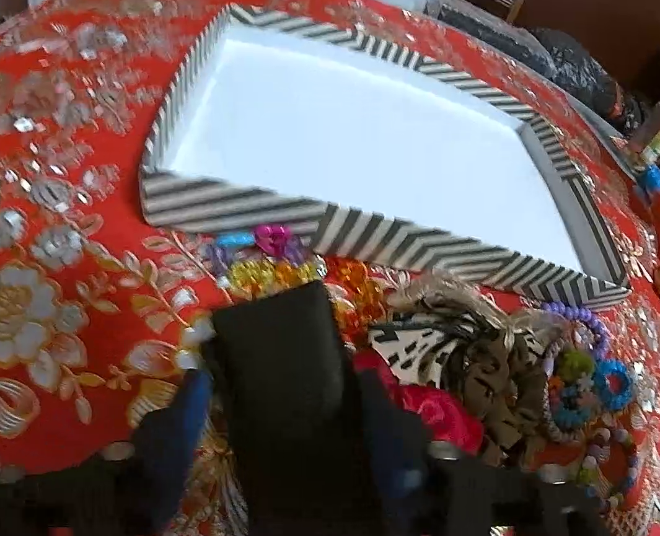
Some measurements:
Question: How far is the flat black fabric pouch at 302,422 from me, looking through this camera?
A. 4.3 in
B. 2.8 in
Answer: A

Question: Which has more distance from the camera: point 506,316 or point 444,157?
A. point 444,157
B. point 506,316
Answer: A

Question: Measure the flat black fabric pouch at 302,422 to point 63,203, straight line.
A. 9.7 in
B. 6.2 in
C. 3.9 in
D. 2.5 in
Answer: B

